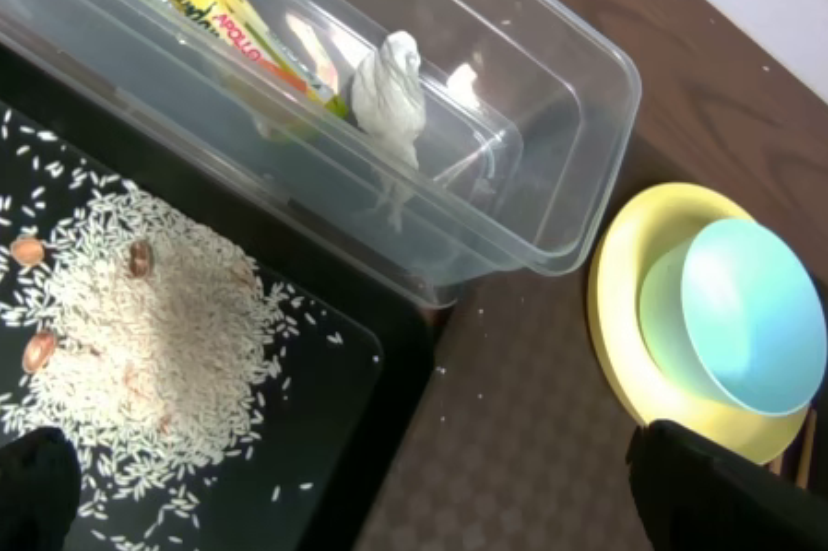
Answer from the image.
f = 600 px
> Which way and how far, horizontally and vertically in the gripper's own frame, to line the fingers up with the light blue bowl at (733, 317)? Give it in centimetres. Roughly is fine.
The in-plane displacement from the gripper axis to the light blue bowl at (733, 317) amounts to 26 centimetres right and 15 centimetres down.
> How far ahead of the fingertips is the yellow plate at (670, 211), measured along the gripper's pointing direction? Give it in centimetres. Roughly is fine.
Along the tool axis, the yellow plate at (670, 211) sits beyond the tool tip by 33 centimetres.
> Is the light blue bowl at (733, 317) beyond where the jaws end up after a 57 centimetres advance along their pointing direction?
no
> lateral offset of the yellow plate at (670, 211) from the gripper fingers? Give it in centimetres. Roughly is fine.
Lining my fingers up with the yellow plate at (670, 211) takes a sideways move of 23 centimetres right.
